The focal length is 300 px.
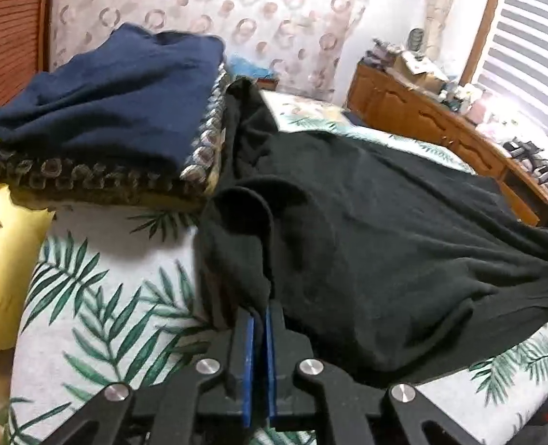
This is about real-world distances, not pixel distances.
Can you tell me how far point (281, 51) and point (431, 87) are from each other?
109.1 cm

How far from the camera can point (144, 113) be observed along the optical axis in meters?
0.17

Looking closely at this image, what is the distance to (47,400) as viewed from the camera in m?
0.09

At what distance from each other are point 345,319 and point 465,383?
0.417ft

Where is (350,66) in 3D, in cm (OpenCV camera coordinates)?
(63.6, -128.0, 213.4)

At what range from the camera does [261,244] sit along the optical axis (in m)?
0.14

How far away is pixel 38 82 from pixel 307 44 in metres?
2.17

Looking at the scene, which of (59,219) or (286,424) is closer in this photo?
(286,424)

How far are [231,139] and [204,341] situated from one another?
0.583 ft

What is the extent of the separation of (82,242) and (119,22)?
80.52 inches

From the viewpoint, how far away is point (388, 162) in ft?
1.18

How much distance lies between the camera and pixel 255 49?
1870 millimetres

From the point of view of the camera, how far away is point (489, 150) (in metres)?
1.17

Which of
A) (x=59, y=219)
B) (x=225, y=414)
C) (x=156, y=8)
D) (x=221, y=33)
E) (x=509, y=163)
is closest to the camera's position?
(x=225, y=414)

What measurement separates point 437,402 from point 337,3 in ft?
7.78

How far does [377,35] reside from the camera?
197.7 cm

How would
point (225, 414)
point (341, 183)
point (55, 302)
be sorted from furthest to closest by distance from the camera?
point (341, 183) > point (55, 302) > point (225, 414)

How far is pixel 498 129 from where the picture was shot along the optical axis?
1258 millimetres

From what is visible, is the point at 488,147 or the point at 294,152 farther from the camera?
the point at 488,147

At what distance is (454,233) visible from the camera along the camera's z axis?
27.5 centimetres

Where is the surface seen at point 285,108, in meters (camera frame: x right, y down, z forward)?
(0.058, -0.527, 1.302)

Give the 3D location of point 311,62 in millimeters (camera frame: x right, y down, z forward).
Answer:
(296, -1224, 2021)

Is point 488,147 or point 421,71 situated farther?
point 421,71
